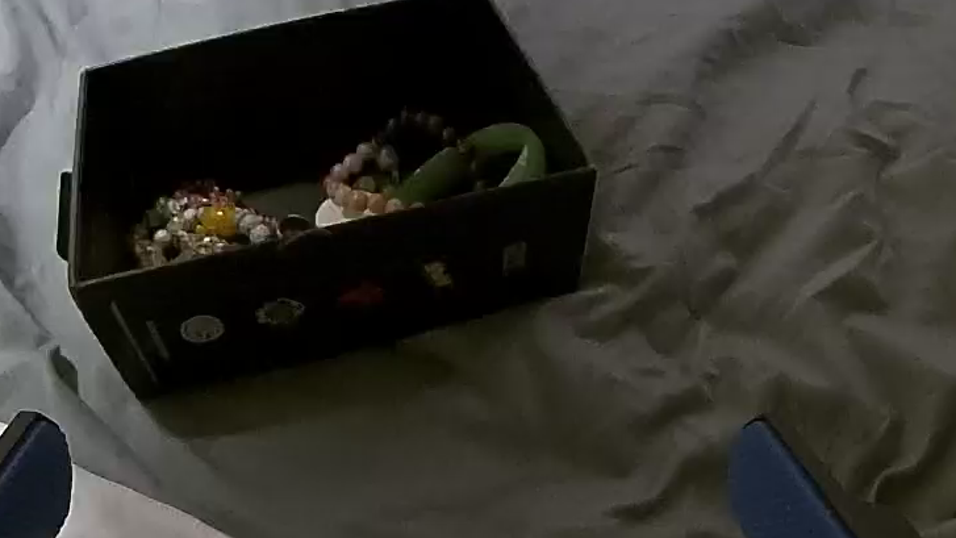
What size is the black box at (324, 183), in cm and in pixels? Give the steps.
True span ≈ 17.7 cm
Endpoints: (60, 246), (567, 127)
Apparent span = √((567 - 60)² + (246 - 127)²) = 521 px
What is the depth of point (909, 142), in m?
0.314
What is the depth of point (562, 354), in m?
0.279
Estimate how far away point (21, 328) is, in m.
0.281
